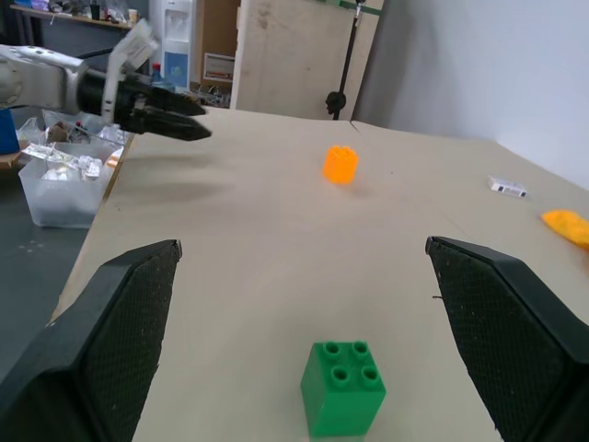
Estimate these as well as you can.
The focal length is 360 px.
- Estimate depth: the green cube. (in centimetres) Leave out the unit.
= 17.8
